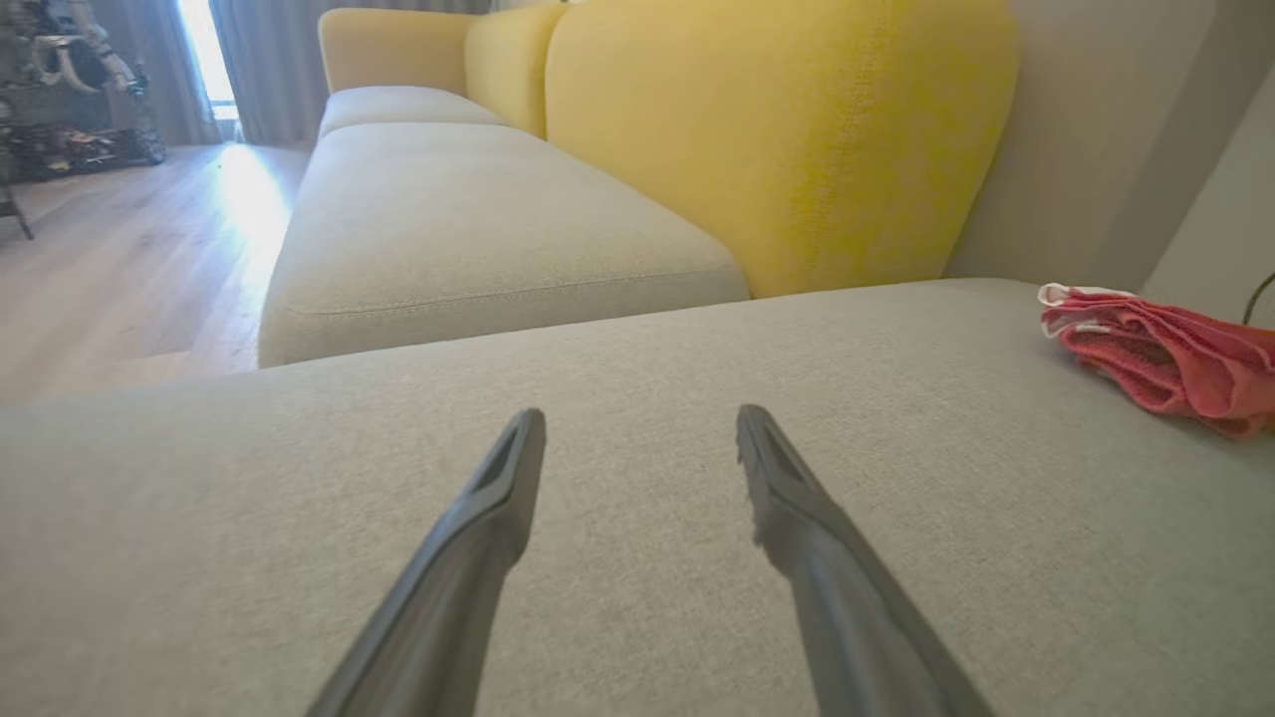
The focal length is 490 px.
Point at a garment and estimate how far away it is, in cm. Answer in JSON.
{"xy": [1164, 358], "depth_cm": 30.1}
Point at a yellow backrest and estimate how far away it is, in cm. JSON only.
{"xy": [778, 139], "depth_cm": 60.9}
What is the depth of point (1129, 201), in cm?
55.8
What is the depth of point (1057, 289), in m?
0.349
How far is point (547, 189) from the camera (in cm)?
74.7
